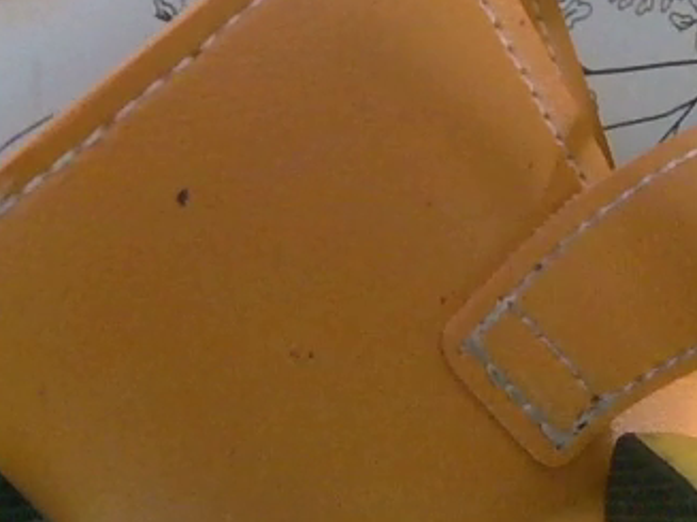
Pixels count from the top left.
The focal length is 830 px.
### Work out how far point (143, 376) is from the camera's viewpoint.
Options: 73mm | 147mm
73mm

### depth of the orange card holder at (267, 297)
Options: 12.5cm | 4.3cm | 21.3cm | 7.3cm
7.3cm

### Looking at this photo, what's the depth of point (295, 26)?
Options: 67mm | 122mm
67mm

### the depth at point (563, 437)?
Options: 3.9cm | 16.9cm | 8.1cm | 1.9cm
8.1cm

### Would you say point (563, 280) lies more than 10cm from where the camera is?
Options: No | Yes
No

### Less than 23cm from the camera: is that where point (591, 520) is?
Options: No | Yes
Yes

